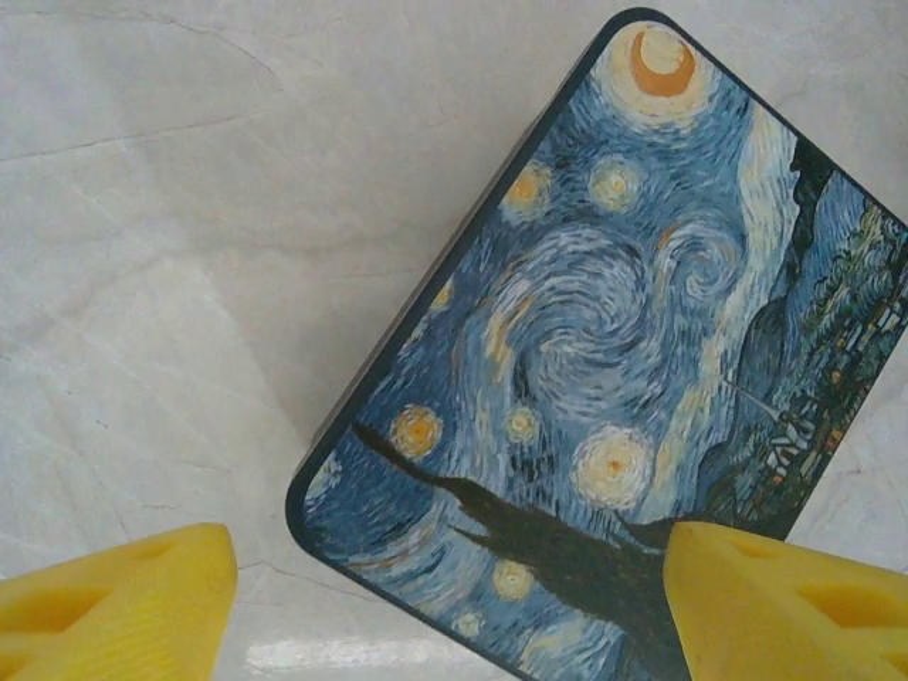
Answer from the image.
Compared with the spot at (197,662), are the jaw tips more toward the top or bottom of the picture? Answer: top
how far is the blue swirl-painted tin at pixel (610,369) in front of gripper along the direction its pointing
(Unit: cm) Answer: 6.4 cm
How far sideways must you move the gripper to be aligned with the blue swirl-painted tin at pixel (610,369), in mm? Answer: 44 mm to the right
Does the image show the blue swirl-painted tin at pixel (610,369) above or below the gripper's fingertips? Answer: above
